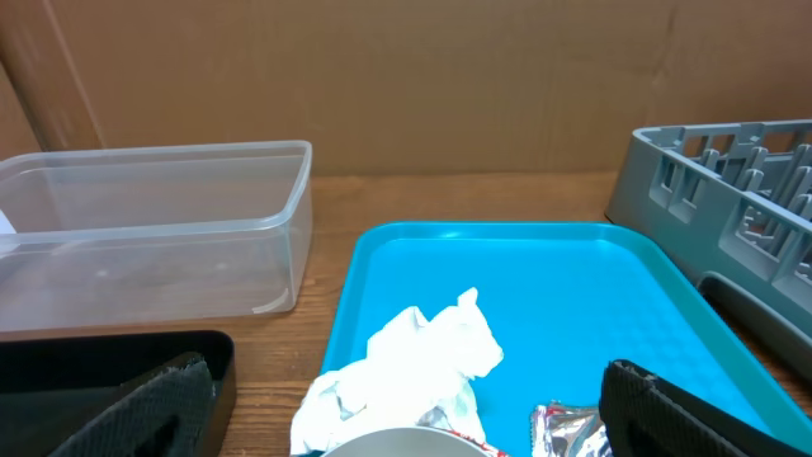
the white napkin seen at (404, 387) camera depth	23.9 centimetres
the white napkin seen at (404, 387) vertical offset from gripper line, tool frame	11.5 centimetres down
